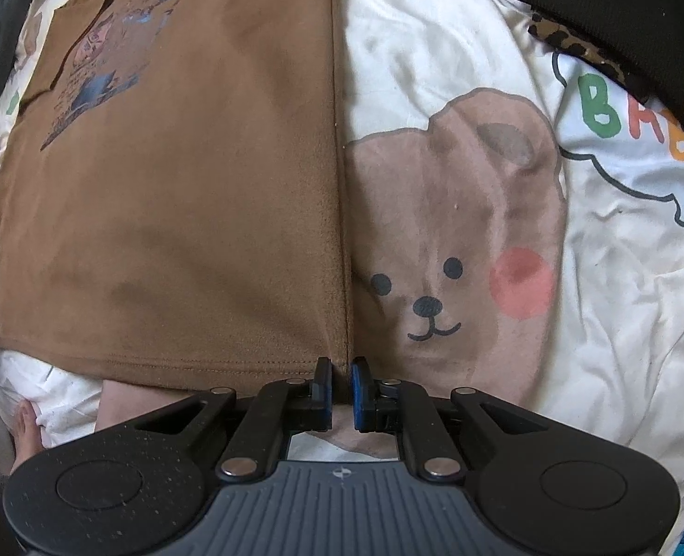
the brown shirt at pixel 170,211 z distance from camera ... 18.3 cm
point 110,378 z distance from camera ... 17.6 cm
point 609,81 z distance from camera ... 14.2 cm
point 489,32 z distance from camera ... 16.1 cm
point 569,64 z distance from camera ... 14.8 cm
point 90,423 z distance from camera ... 22.0 cm
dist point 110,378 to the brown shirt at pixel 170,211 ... 11.2 cm
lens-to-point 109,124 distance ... 23.5 cm
